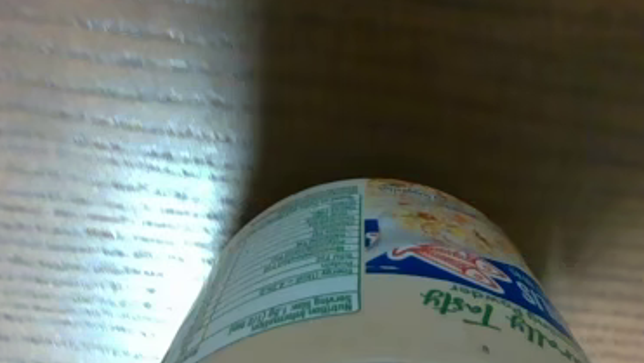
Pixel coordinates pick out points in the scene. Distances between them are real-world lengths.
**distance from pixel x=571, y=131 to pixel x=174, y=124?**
72 mm

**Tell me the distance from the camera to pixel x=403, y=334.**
59 mm

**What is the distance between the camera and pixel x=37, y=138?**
108 mm

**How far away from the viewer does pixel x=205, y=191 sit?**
109 mm

